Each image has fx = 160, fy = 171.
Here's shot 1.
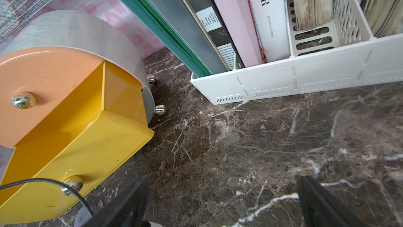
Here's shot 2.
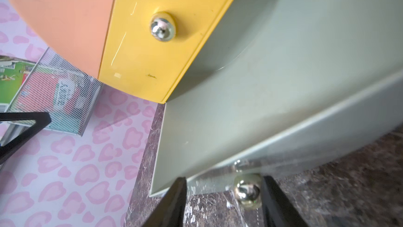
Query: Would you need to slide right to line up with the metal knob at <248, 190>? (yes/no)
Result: yes
